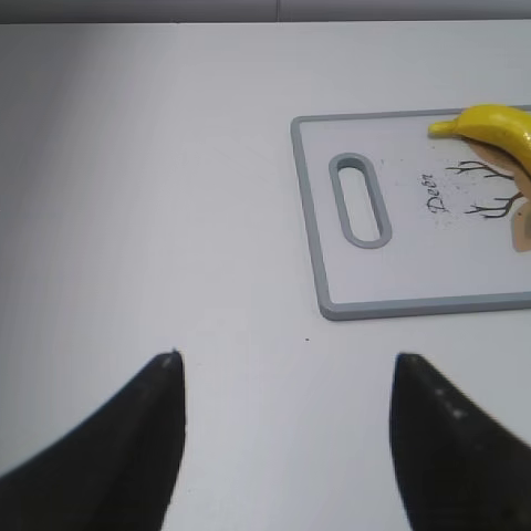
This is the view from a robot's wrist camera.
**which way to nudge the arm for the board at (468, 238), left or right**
right

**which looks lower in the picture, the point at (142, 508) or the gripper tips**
the point at (142, 508)

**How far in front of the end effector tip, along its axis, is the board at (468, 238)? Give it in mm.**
~311 millimetres

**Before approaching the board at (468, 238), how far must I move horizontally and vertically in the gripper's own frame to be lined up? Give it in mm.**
148 millimetres to the right / 71 millimetres down

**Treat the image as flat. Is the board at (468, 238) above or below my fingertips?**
above

